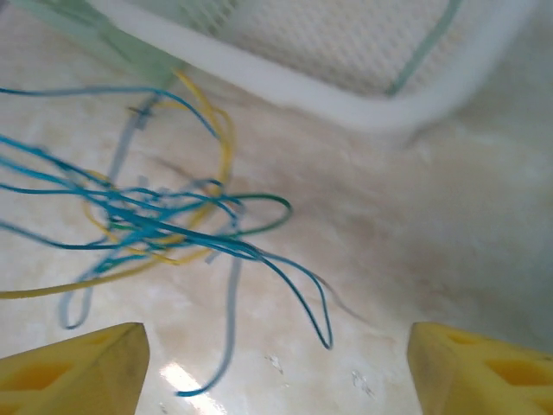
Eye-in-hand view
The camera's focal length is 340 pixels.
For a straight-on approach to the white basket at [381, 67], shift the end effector 0.077 m right and 0.060 m up.
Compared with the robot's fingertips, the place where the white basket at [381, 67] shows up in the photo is higher.
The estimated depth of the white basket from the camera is 0.246 m.
